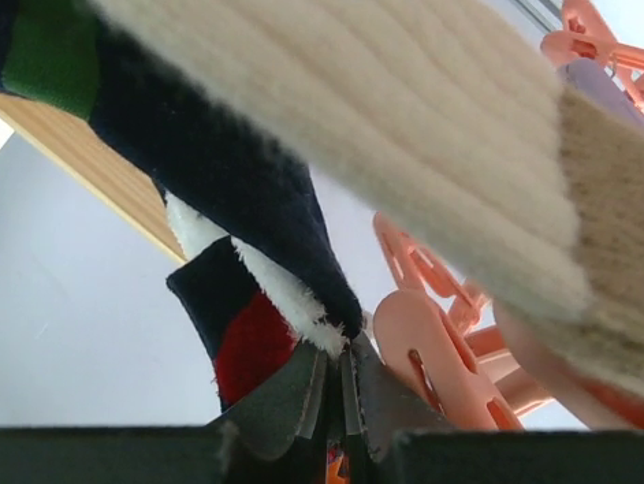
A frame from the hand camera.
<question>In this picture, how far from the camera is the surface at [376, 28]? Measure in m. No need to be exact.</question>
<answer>Around 0.08 meters</answer>
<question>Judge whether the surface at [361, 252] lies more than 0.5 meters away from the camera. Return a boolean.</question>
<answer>True</answer>
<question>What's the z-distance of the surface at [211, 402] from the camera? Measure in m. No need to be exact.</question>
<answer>Around 0.69 meters</answer>
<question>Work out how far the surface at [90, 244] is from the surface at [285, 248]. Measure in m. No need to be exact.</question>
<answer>Around 0.60 meters</answer>
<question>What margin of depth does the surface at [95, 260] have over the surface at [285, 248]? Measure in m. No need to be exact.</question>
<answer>Around 0.54 meters</answer>
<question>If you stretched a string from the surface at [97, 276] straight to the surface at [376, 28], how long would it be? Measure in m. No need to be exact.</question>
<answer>Around 0.66 meters</answer>
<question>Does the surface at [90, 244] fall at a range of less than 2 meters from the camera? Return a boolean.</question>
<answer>True</answer>
